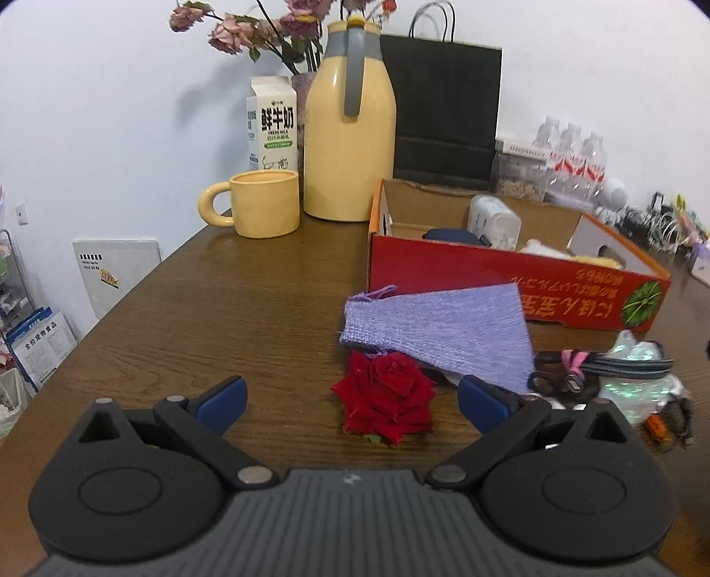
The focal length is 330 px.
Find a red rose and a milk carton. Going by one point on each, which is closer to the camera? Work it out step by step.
Red rose: pixel (385, 395), depth ~ 17.1 cm
Milk carton: pixel (272, 133), depth ~ 49.7 cm
Depths: 17.1 < 49.7
Closer: red rose
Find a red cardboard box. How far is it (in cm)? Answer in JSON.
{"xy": [577, 295], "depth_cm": 24.7}
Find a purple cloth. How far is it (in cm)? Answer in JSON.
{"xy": [469, 331], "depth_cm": 22.8}
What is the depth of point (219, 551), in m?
0.037
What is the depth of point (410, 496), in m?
0.053
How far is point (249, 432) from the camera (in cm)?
17.5
